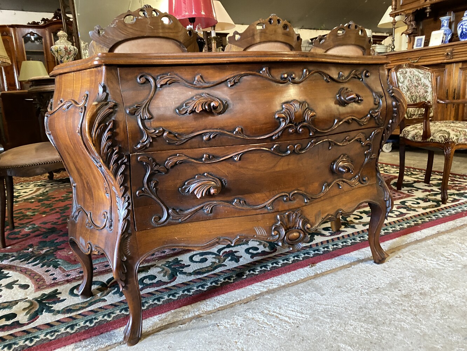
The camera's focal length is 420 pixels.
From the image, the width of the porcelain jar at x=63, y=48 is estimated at 0.18 m.
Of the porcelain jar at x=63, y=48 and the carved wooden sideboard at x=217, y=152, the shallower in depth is the carved wooden sideboard.
